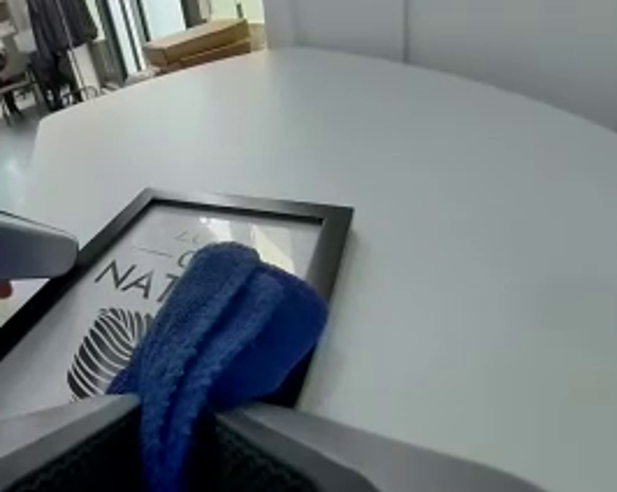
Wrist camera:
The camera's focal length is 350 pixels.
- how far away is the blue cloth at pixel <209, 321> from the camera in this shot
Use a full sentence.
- The blue cloth at pixel <209, 321> has a depth from the camera of 10.0 centimeters.
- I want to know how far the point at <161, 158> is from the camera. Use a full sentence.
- In this image, the depth of the point at <161, 158> is roughly 31.7 centimeters.
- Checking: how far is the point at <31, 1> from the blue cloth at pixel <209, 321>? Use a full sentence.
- From the point at <31, 1> to the blue cloth at pixel <209, 321> it is 350.8 centimeters.
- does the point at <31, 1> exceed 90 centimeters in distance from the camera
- Yes.
